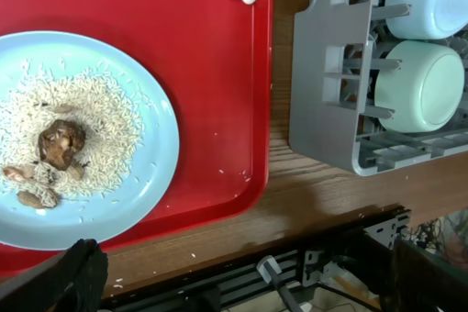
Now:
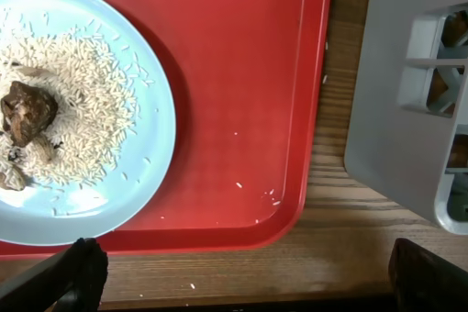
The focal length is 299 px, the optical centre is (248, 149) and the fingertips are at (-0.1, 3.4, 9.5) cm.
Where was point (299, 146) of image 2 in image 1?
[260, 136]
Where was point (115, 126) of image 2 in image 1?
[128, 142]
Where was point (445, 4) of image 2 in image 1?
[344, 42]
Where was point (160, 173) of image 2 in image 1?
[168, 173]
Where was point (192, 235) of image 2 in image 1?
[191, 215]
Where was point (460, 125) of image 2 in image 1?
[360, 113]
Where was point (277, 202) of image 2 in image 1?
[248, 178]
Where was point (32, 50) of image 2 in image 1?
[56, 91]
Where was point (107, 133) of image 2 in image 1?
[123, 148]
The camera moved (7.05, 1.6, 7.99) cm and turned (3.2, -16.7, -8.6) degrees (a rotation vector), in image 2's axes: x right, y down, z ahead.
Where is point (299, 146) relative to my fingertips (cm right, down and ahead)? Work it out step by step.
Same point in image 1: (260, 136)
Lens distortion: small
Without the rotation = (260, 136) rotated by (-3.2, 16.7, 8.6) degrees = (351, 161)
Shift in x = 351 − 299 = 52 px
Pixels from centre = 351 − 248 = 103 px
Depth = (focal length × move right − pixels from centre × move ahead) ÷ shift = (299 × 7.05 − 103 × 7.99) ÷ 52 = (2107.95 − 822.97) ÷ 52 = 1284.98 ÷ 52 = 24.7 cm
Right of the camera = (x − centre x) × depth ÷ focal length = (299 − 248) × 24.7 ÷ 299 = 4.2 cm
Down from the camera = (y − centre y) × depth ÷ focal length = (146 − 149) × 24.7 ÷ 299 = -0.2 cm
From the fingertips = (right, down, depth) − fingertips = (4.2, -0.2, 24.7) − (-0.1, 3.4, 9.5) = (4.3, -3.6, 15.2) cm
Is that point where the fingertips would close? no
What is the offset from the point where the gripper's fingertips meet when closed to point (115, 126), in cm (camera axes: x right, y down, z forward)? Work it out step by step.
Same point in image 1: (128, 142)
Lens distortion: small
Without the rotation = (128, 142) rotated by (-3.2, 16.7, 8.6) degrees = (222, 148)
Shift in x = 222 − 115 = 107 px
Pixels from centre = 222 − 248 = -26 px
Depth = (focal length × move right − pixels from centre × move ahead) ÷ shift = (299 × 7.05 − (-26) × 7.99) ÷ 107 = (2107.95 − (-207.74)) ÷ 107 = 2315.69 ÷ 107 = 21.6 cm
Right of the camera = (x − centre x) × depth ÷ focal length = (115 − 248) × 21.6 ÷ 299 = -9.6 cm
Down from the camera = (y − centre y) × depth ÷ focal length = (126 − 149) × 21.6 ÷ 299 = -1.7 cm
From the fingertips = (right, down, depth) − fingertips = (-9.6, -1.7, 21.6) − (-0.1, 3.4, 9.5) = (-9.5, -5.1, 12.1) cm
Is that point where the fingertips would close? no
